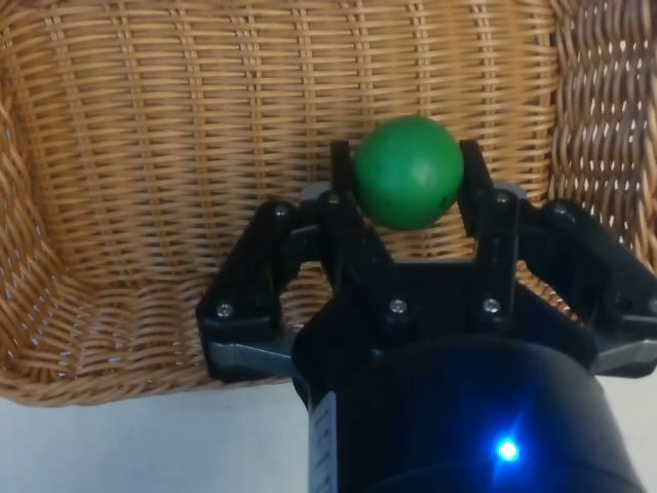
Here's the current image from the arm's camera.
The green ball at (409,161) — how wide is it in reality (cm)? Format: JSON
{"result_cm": 3.6}
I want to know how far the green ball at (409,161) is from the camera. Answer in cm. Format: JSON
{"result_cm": 20.0}
